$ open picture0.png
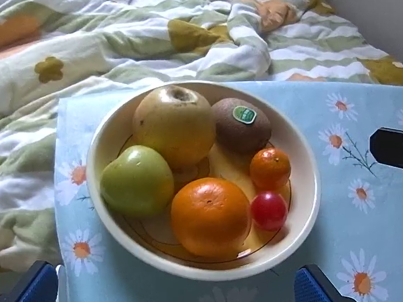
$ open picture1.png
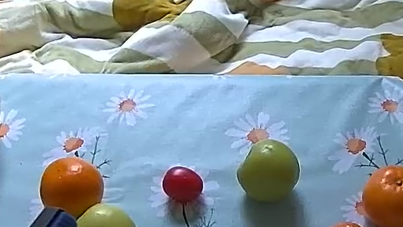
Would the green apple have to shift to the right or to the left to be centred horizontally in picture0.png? Right.
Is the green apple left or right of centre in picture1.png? Right.
